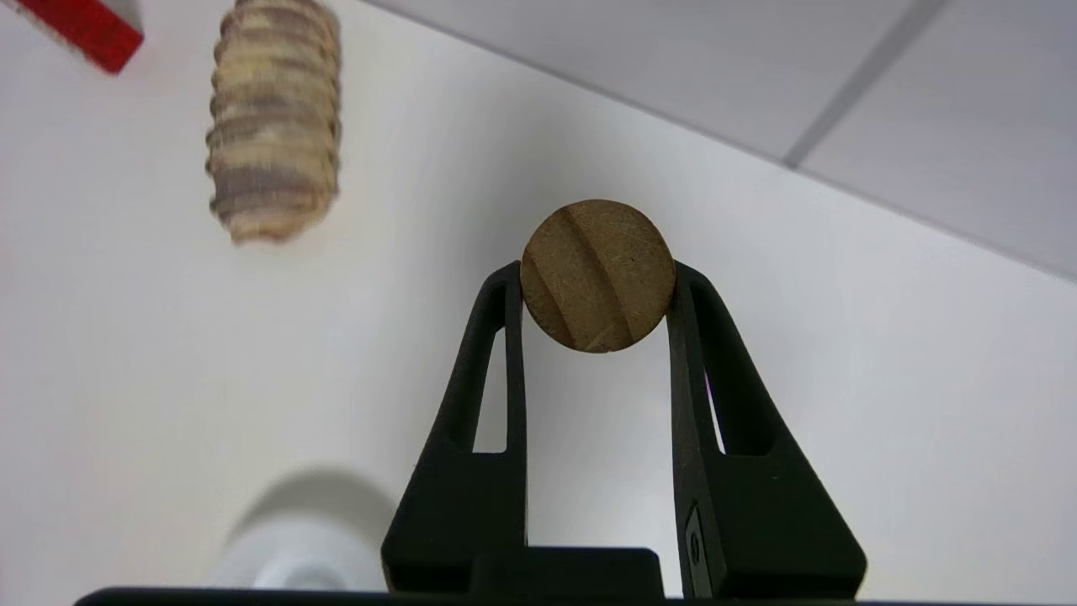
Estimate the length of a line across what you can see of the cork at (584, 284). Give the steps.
Real size ≈ 3.2 cm
Opposite edges: (534, 318), (660, 234)
Size in pixels = √((660 − 534)² + (318 − 234)²) = 151 px
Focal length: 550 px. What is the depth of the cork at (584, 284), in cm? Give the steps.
Distance from the camera = focal length × real size / size in pixels = 550 × 3.2 / 151 = 11.7 cm
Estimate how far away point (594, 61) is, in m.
0.309
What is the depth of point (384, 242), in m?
0.324
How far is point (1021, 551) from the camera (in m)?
0.274
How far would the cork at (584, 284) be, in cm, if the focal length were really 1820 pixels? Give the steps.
Distance from the camera = focal length × real size / size in pixels = 1820 × 3.2 / 151 = 38.6 cm
